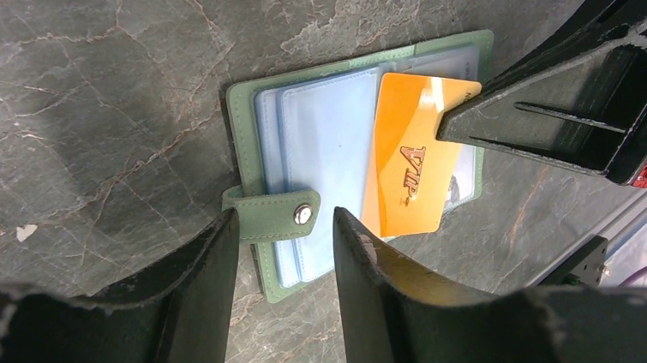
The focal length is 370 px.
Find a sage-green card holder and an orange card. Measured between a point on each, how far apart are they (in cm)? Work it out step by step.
Sage-green card holder: pixel (266, 211), depth ≈ 15.5 cm
Orange card: pixel (413, 160), depth ≈ 19.0 cm
Difference across the image ≈ 7.6 cm
Depth difference = 19.0 - 15.5 = 3.5 cm
Distance = sqrt(difference across the image^2 + depth difference^2) = sqrt(7.6^2 + 3.5^2) = 8.4 cm
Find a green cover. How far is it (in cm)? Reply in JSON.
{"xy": [244, 90], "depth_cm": 14.5}
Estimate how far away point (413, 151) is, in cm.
18.8
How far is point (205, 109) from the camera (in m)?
0.139
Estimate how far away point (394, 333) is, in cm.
6.1
